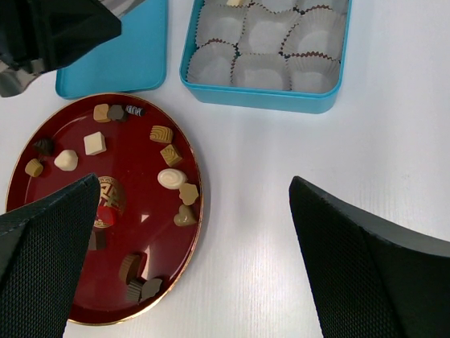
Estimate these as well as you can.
To move the red plate at (x=145, y=229) farther from the frame's centre, would a right or left pan of the camera help?
a: left
b: right
b
Which way should the teal lid slide to reach the farther side edge of the photo, left or right?
a: right
b: left
a
